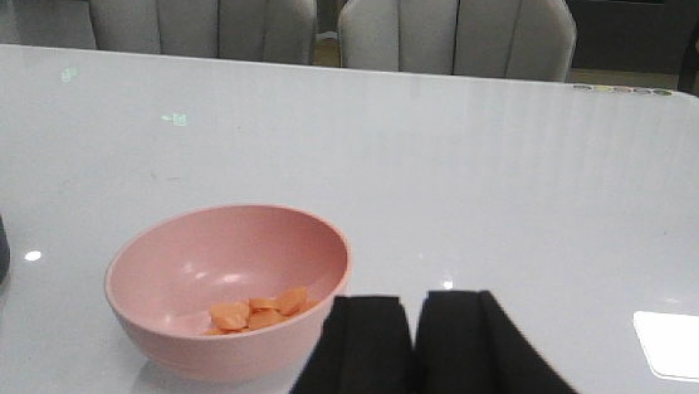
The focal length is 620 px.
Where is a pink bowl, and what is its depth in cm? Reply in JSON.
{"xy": [203, 258], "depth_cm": 41.0}
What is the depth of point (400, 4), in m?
1.307
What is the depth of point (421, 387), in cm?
9.8
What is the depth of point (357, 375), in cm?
9.4
